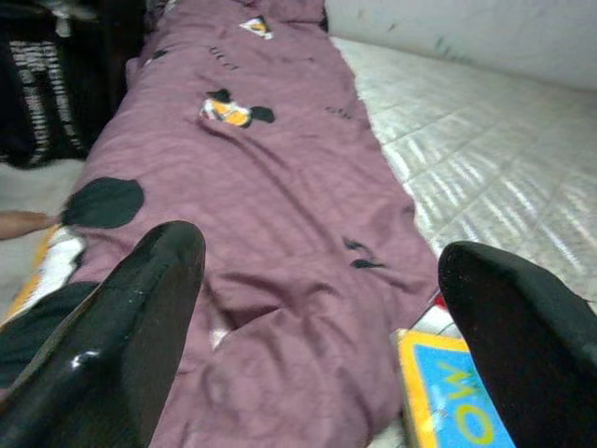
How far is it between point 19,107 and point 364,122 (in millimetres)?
828

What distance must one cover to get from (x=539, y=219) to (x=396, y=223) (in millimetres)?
313

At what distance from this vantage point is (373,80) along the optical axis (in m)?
0.966

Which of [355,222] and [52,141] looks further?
[52,141]

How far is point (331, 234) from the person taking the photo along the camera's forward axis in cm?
40.8

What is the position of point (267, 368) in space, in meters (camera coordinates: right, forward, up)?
(-0.020, 0.234, -0.091)

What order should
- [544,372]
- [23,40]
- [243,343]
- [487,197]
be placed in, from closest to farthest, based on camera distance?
[544,372] < [243,343] < [487,197] < [23,40]

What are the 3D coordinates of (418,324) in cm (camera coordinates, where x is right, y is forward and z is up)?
(10.9, 34.8, -9.6)

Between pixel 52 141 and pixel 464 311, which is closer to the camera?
pixel 464 311

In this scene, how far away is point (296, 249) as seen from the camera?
39.1 centimetres

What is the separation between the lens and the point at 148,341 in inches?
2.60

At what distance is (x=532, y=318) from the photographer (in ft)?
0.213

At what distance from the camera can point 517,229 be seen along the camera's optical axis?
562mm

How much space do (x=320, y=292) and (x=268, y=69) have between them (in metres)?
0.622

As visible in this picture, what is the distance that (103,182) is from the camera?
427 mm

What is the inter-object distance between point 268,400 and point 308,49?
0.879 m

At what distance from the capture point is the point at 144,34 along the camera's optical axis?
111.9 cm

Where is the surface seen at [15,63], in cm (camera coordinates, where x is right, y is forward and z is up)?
(-65.5, 87.5, 36.2)

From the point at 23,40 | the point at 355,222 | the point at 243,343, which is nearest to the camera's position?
the point at 243,343

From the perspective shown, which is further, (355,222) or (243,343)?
(355,222)

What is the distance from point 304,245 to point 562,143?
840 millimetres

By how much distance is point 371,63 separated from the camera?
3.561ft

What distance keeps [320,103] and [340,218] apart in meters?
0.339
